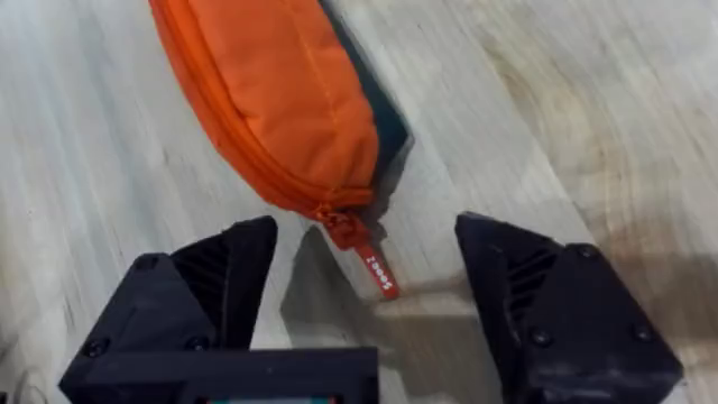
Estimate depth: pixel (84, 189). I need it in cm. Around 30.7 centimeters.
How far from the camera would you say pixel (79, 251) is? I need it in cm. Around 30.4 centimeters.
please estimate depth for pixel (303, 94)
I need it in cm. Around 17.1 centimeters.
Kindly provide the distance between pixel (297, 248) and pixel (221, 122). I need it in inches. Around 4.2 inches.
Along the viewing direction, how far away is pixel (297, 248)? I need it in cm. Around 24.4 centimeters.
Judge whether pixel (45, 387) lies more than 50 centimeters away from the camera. No.
